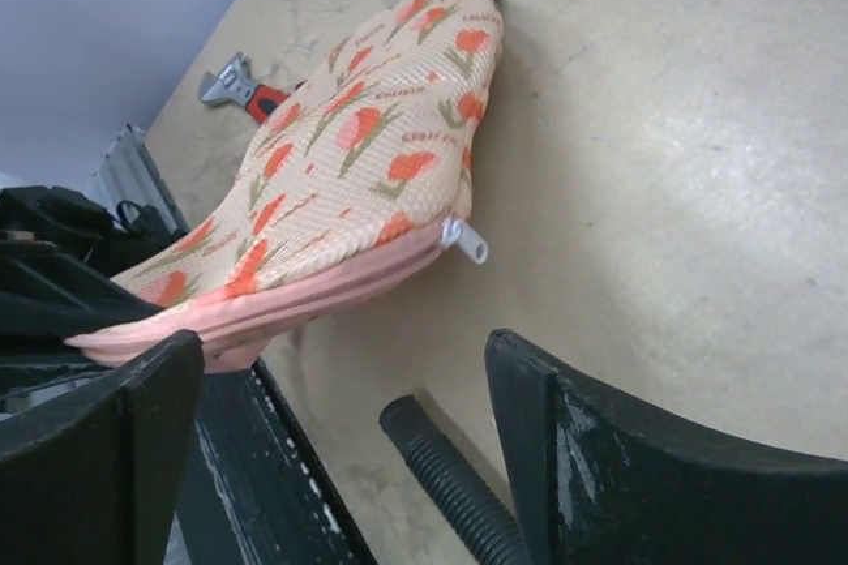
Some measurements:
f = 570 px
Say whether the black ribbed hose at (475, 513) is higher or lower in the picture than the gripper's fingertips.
In the picture, the black ribbed hose at (475, 513) appears lower than the gripper's fingertips.

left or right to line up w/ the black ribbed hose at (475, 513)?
Pretty sure it's right.

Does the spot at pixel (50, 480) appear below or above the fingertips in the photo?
The spot at pixel (50, 480) appears below the fingertips in the photo.

